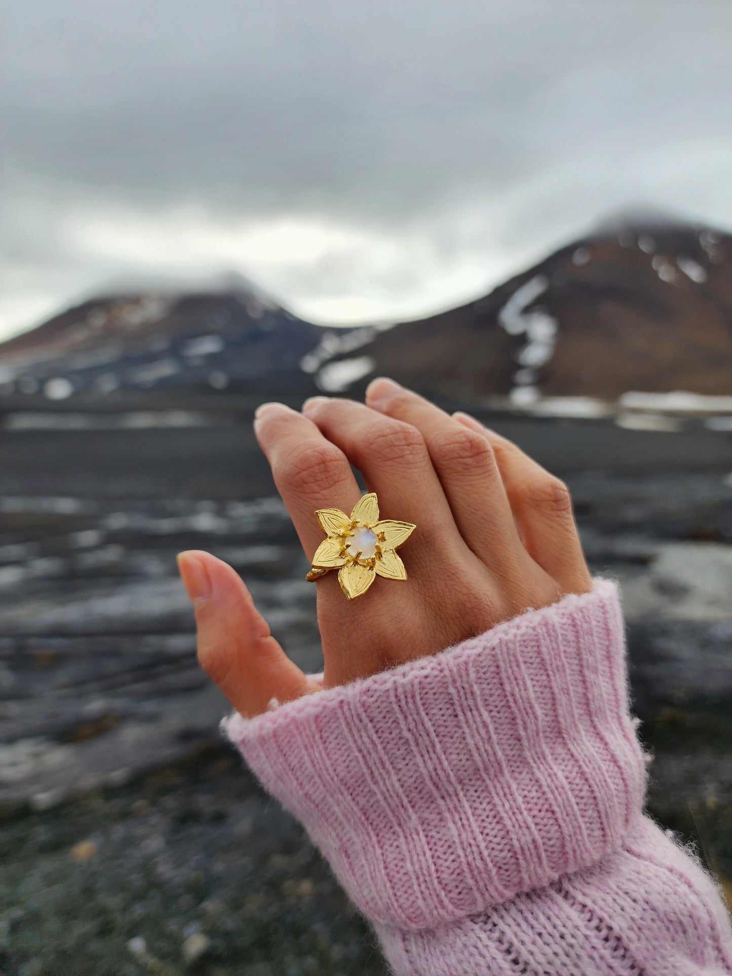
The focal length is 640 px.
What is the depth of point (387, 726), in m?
0.18
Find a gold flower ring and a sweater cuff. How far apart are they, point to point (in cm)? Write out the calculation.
Gold flower ring: pixel (359, 547), depth ≈ 19.5 cm
Sweater cuff: pixel (465, 763), depth ≈ 17.8 cm
Gap across the image ≈ 6.6 cm
Depth gap = 19.5 - 17.8 = 1.7 cm
Distance = √(gap across the image² + depth gap²) = √(6.6² + 1.7²) = 6.8 cm
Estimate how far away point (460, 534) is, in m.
0.22
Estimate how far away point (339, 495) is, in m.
0.21
